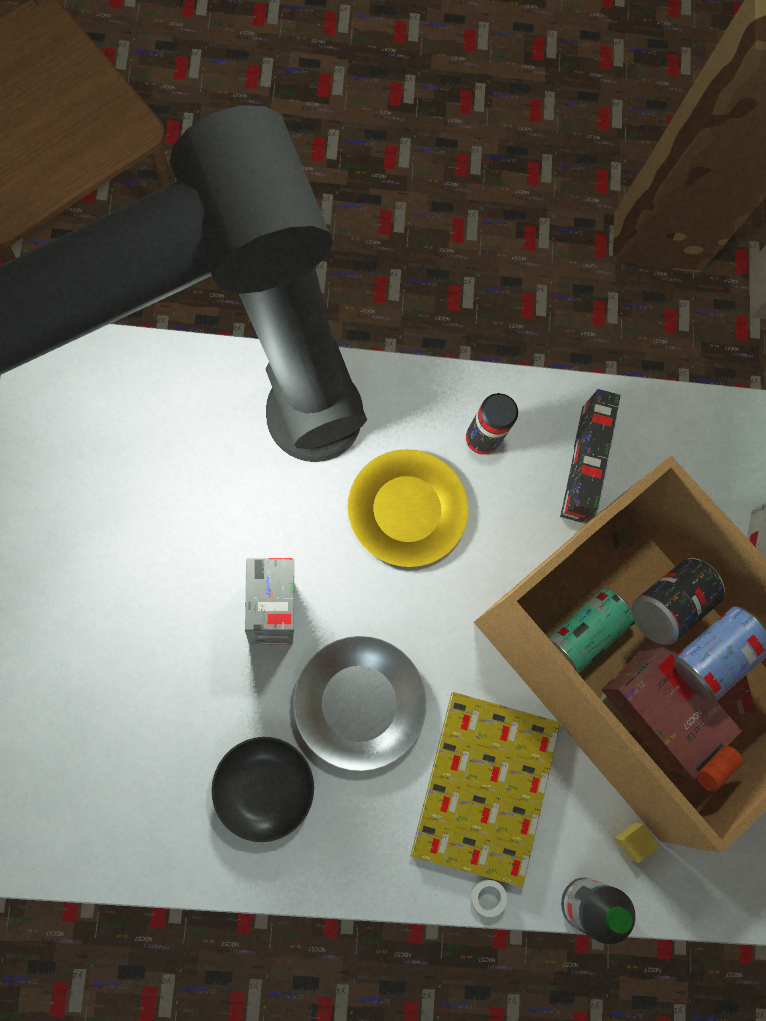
How distant is the book located at 486,790 from the plate located at 359,703, in m? Format: JSON
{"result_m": 0.21}
From the camera, how far is the point at 569,890, in m? Format: JSON
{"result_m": 1.47}
What's the distance to the can located at 491,423 from the camera position, in m? Format: JSON
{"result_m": 1.49}
what depth is the plate located at 359,703 at
Use m. Format: JSON
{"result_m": 1.52}
What's the z-distance of the book located at 486,790 from the camera, in m? Format: JSON
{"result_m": 1.49}
I'd like the distance from the camera to the point at 571,656. Use m. Format: JSON
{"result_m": 1.49}
depth of the point at 437,464
Use m. Format: JSON
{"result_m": 1.60}
